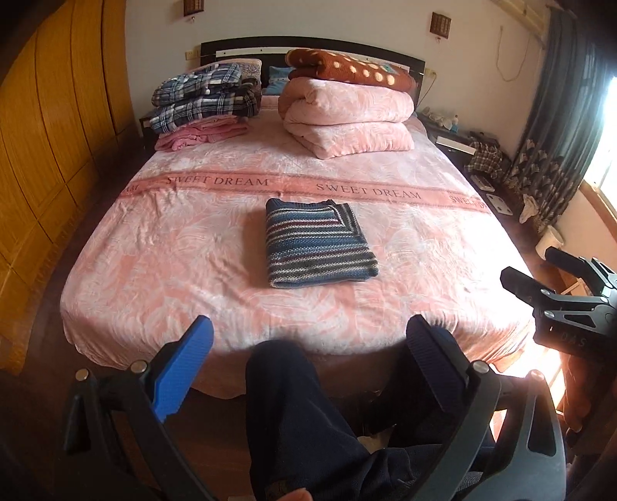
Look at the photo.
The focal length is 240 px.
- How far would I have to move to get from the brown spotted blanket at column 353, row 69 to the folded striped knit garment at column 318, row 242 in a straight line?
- 77.8 centimeters
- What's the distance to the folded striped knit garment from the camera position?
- 56.3 centimeters
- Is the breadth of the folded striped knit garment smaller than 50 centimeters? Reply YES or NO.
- YES
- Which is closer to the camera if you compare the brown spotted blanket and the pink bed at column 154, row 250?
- the pink bed
